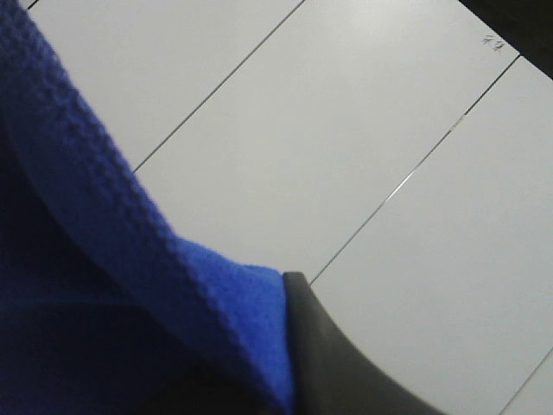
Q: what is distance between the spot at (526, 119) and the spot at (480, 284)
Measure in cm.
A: 29.4 centimeters
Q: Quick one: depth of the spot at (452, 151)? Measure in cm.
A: 73.5 centimeters
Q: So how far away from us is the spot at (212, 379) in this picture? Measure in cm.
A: 7.0 centimeters
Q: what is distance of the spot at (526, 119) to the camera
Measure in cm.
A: 74.3 centimeters
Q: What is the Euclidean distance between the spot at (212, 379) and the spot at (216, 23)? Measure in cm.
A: 79.7 centimeters
